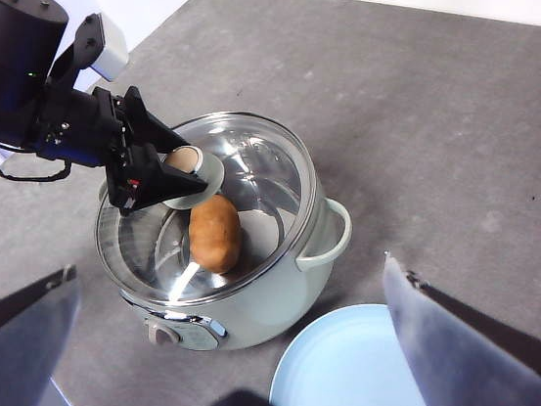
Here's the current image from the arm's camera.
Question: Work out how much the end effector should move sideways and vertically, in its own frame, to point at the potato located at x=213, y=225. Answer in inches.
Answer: Left: 0.9 in, down: 5.2 in

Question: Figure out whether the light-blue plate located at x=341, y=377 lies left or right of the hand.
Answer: Right

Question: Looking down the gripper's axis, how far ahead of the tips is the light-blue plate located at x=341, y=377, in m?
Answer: 0.225 m

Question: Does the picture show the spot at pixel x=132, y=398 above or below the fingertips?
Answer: Below

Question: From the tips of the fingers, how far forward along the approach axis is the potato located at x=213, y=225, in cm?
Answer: 31.0 cm

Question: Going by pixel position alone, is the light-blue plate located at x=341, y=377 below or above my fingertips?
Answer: Below

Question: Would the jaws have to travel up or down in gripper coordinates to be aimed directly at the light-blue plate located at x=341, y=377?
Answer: Down

